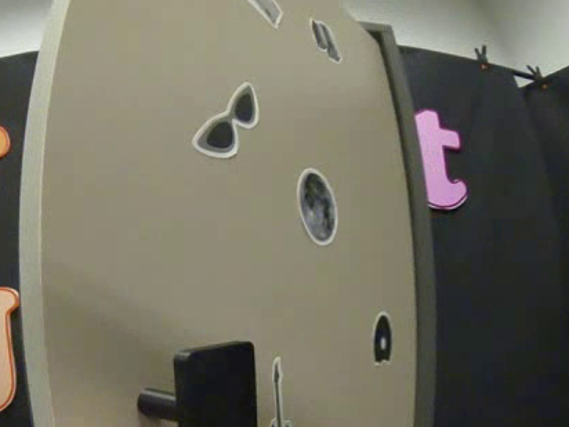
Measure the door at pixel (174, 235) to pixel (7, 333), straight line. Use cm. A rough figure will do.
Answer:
79 cm
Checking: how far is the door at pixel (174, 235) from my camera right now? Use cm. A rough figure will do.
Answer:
16 cm
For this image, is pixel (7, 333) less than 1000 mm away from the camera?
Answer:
yes
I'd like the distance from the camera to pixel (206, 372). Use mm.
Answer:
117 mm
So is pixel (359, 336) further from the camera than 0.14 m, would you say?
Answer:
yes
